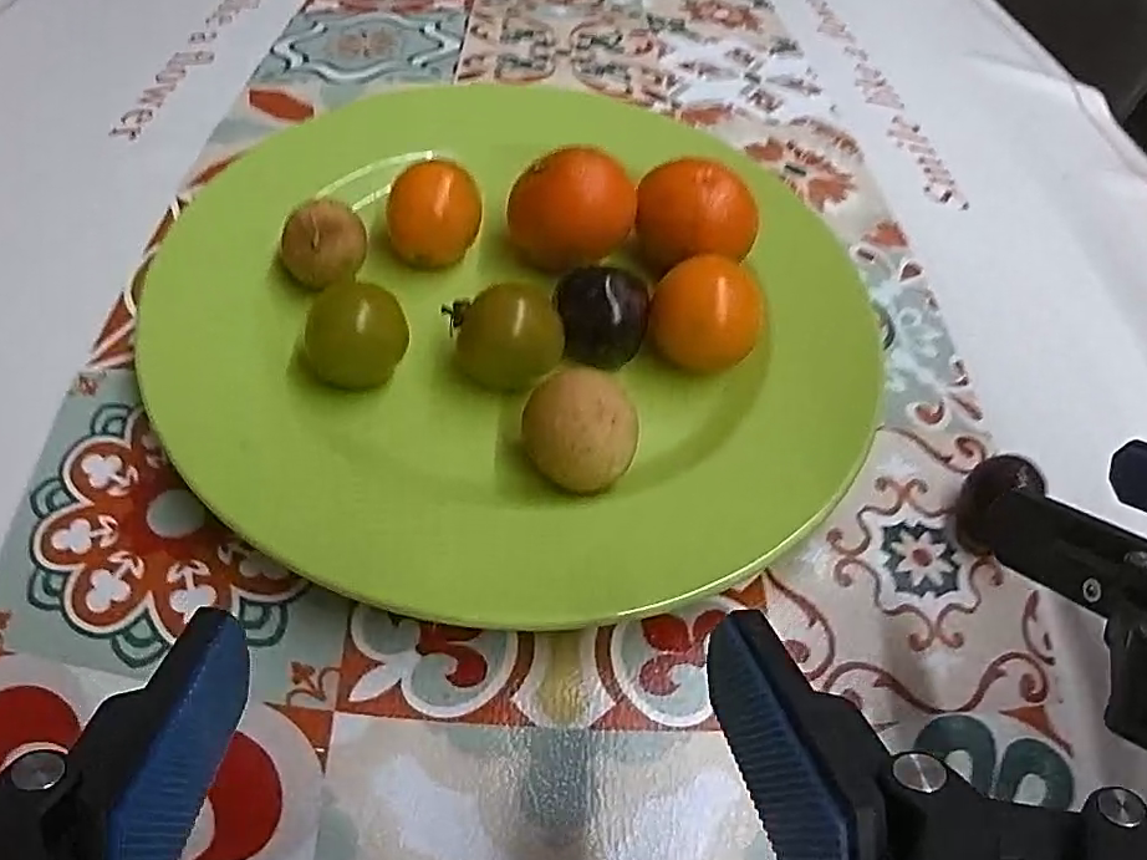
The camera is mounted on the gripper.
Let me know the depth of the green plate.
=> roughly 17.6 cm
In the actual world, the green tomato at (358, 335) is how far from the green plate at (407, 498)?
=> roughly 4.4 cm
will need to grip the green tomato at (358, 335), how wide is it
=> roughly 2.6 cm
